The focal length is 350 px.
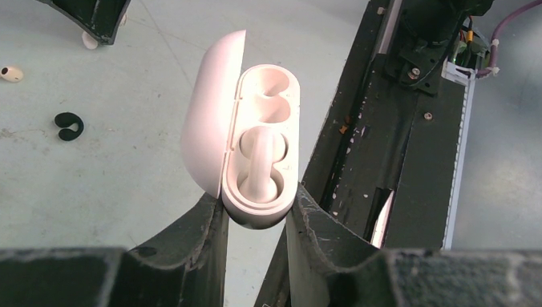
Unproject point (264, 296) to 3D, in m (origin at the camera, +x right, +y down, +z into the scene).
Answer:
(-0.006, 0.124, 0.300)

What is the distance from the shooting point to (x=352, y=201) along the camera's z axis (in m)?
0.344

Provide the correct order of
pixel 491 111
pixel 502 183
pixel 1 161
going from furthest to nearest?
pixel 491 111 > pixel 502 183 > pixel 1 161

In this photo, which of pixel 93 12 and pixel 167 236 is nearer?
pixel 167 236

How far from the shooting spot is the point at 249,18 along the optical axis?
16.18 inches

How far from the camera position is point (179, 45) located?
1.237ft

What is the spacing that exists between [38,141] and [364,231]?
31.5 centimetres

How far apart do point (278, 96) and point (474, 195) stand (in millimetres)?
333

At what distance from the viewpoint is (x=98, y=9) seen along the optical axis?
0.297 metres

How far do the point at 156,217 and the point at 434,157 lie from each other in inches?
11.67

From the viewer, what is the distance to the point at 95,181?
0.306 m

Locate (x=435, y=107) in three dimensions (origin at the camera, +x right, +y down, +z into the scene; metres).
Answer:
(0.195, -0.054, 0.407)

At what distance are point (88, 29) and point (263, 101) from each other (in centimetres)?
26.3

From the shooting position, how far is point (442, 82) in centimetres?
42.5

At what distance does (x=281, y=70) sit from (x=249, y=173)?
0.166 ft

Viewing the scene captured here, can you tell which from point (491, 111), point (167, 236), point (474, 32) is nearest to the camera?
point (167, 236)

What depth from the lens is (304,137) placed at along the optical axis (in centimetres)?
36.4

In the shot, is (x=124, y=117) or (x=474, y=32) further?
(x=474, y=32)

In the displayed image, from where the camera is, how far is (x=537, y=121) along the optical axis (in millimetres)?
432

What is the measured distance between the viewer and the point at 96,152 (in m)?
0.315

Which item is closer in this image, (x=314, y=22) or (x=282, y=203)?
(x=282, y=203)

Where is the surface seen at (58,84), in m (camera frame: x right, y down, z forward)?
(-0.209, -0.068, 0.332)

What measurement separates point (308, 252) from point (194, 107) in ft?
0.179
